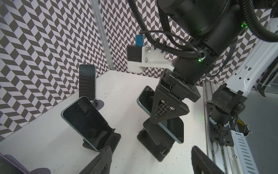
The left/right displacement of the phone located at (x=174, y=129) relative to the tool tip is 6.3cm to the right.
The picture puts the phone located at (x=174, y=129) at a depth of 23.2cm.
